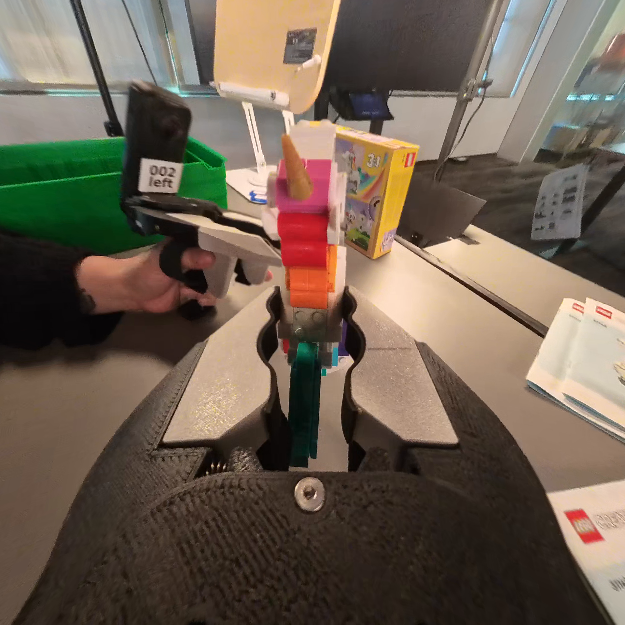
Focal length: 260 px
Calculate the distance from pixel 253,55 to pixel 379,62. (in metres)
Approx. 1.320 m
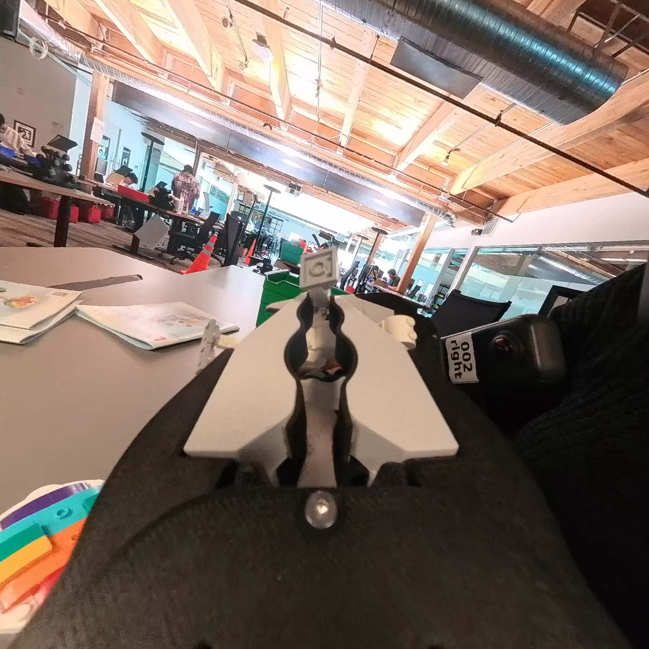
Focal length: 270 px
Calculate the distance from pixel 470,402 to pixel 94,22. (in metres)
Approx. 7.828 m
